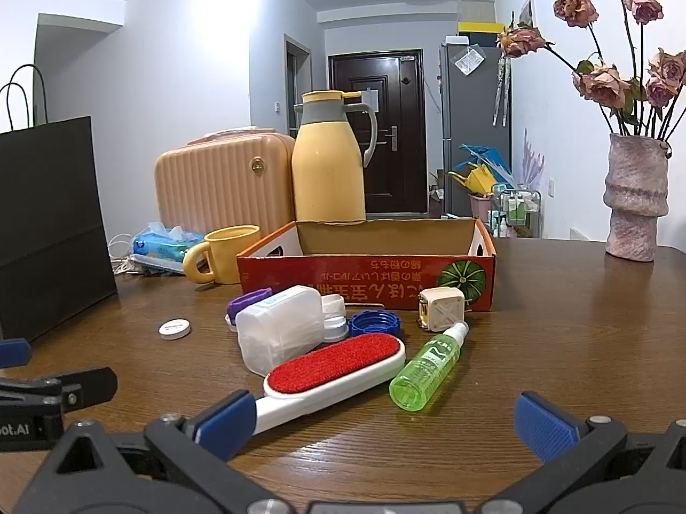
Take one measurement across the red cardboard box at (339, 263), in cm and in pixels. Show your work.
True span ≈ 32.2 cm
Edges: (237, 262), (494, 265)
Span in pixels = √((494 - 237)² + (265 - 262)²) = 257 px
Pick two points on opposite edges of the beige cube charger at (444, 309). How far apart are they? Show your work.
True span ≈ 5.0 cm
Edges: (419, 309), (464, 309)
Span in pixels = 464 - 419 = 45 px
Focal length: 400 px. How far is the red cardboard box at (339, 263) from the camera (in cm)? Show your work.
Depth = focal length · true span / span in pixels = 400 · 32.2 / 257 = 50.1 cm
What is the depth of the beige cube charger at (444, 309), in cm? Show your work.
Depth = focal length · true span / span in pixels = 400 · 5.0 / 45 = 44.4 cm
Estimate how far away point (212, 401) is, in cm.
32.4
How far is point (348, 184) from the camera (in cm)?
72.4
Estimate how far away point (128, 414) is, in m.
0.297
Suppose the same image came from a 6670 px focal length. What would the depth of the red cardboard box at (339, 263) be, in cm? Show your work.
Depth = focal length · true span / span in pixels = 6670 · 32.2 / 257 = 835.7 cm
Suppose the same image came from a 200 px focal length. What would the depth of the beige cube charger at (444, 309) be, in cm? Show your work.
Depth = focal length · true span / span in pixels = 200 · 5.0 / 45 = 22.2 cm
